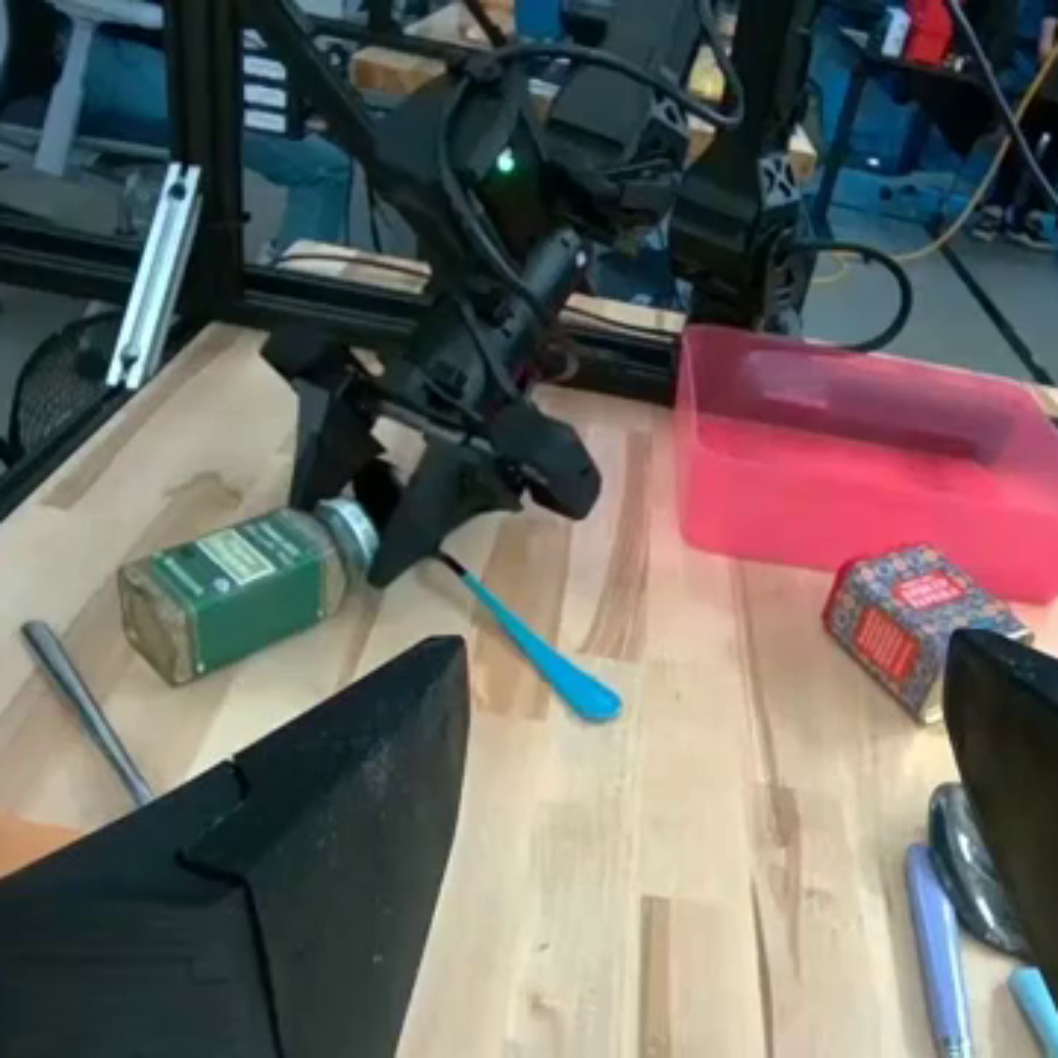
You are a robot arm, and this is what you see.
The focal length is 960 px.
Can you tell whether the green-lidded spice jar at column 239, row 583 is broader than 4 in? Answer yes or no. No
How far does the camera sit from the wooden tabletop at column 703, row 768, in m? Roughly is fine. ~0.42 m
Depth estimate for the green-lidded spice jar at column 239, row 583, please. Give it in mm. ~389 mm
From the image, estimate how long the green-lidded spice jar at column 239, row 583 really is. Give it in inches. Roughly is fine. ~4 in
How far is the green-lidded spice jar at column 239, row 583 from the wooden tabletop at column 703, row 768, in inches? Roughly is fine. ~8 in
